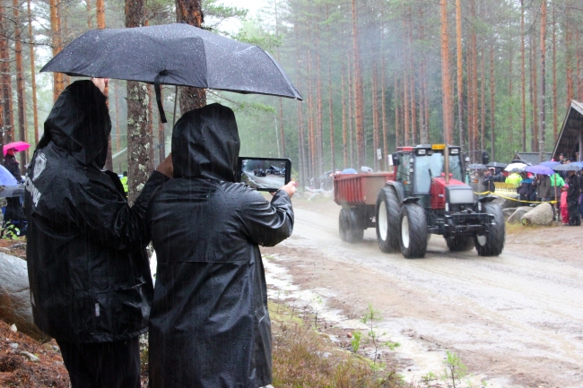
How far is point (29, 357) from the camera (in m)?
4.836
